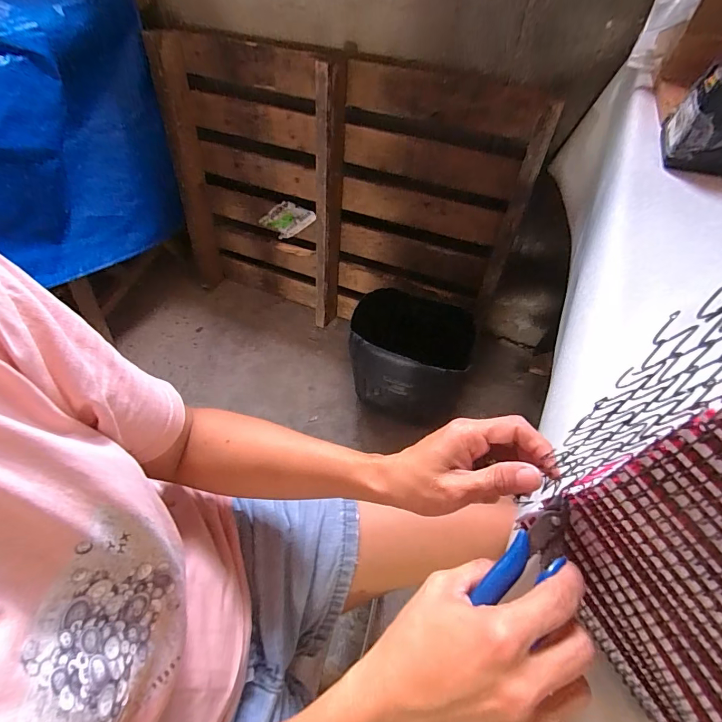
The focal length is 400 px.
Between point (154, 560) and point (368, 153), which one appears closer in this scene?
point (154, 560)

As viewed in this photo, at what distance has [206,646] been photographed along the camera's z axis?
32.0cm

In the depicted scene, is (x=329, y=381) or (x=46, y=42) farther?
(x=329, y=381)

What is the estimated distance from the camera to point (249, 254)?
1.374 m

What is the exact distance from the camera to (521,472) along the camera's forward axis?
0.833 feet

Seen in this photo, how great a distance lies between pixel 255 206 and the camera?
1235mm

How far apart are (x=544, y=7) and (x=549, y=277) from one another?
1.915ft

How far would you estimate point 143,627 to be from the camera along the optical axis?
258 millimetres

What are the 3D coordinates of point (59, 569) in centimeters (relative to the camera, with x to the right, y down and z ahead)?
(-16.0, 11.1, 21.2)

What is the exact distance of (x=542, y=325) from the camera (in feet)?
3.968

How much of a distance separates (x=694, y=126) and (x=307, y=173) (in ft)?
2.883

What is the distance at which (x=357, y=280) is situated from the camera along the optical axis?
4.129 feet

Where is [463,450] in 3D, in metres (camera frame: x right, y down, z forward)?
(0.070, 0.062, 0.273)

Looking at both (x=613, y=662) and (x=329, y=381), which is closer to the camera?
(x=613, y=662)

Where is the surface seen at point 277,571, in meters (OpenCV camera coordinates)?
(-0.081, 0.206, 0.390)

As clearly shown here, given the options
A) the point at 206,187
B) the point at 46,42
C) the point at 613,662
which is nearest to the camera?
the point at 613,662

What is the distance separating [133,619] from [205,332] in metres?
1.212

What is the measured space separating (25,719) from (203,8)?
1.334 metres

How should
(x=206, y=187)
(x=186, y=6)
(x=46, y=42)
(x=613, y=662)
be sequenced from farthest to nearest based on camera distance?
(x=206, y=187) > (x=186, y=6) > (x=46, y=42) > (x=613, y=662)

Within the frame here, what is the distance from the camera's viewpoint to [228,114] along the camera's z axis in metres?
1.068

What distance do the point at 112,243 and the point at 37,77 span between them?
1.245 ft

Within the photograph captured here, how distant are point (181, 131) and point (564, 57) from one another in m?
0.984

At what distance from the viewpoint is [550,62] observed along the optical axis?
756mm
